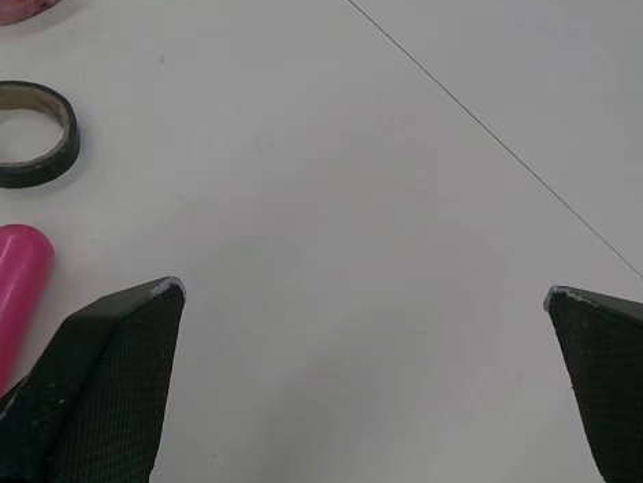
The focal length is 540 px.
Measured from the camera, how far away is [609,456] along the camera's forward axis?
79 mm

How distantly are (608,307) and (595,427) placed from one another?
0.02 meters

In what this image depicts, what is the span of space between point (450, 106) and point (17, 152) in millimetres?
201

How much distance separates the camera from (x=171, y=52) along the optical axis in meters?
0.24

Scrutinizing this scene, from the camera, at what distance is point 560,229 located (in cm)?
26.8

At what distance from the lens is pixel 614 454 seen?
0.08 m

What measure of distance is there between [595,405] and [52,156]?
0.19m

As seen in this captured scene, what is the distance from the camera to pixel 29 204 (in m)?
0.20

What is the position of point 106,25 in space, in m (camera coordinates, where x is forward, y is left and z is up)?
(0.237, 0.095, 0.095)

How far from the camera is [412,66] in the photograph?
28.0 centimetres

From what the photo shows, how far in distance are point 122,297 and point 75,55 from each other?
0.602 ft

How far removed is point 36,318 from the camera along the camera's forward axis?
0.605 feet

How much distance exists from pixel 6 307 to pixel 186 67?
128 mm

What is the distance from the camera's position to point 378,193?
245 millimetres

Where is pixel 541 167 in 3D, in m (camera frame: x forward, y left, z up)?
(0.280, -0.116, 0.039)

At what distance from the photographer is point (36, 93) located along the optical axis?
0.21 m

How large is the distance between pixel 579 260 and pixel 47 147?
246mm

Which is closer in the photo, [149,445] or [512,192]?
[149,445]

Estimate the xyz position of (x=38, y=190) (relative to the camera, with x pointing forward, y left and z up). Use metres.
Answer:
(0.203, 0.107, 0.019)

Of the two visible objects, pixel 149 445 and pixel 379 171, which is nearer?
pixel 149 445
